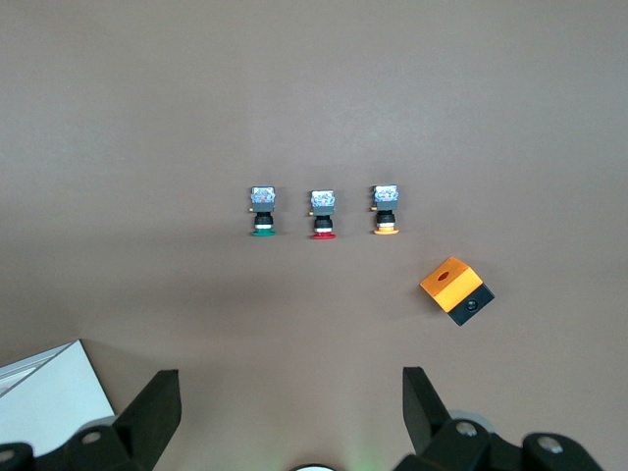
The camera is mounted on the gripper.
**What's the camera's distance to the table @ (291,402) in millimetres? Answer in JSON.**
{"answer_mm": 678}

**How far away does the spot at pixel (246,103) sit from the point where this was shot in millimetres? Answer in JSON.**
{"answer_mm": 582}

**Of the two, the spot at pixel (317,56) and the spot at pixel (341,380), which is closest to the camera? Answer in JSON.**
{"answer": "spot at pixel (317,56)"}

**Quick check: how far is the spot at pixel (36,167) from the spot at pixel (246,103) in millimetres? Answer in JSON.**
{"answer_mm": 346}

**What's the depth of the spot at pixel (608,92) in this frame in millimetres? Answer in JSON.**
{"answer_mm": 592}

